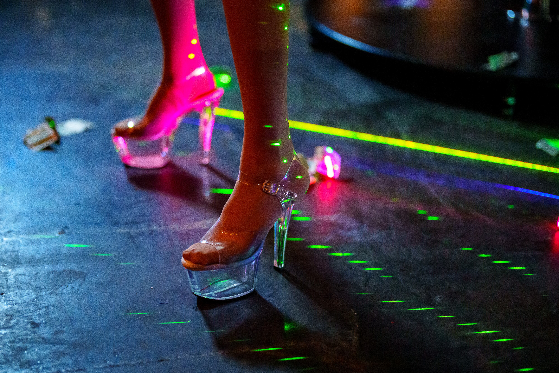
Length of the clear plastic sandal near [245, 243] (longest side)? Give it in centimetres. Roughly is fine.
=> Roughly 27 cm.
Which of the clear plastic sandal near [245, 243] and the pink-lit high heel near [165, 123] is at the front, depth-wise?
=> The clear plastic sandal is closer.
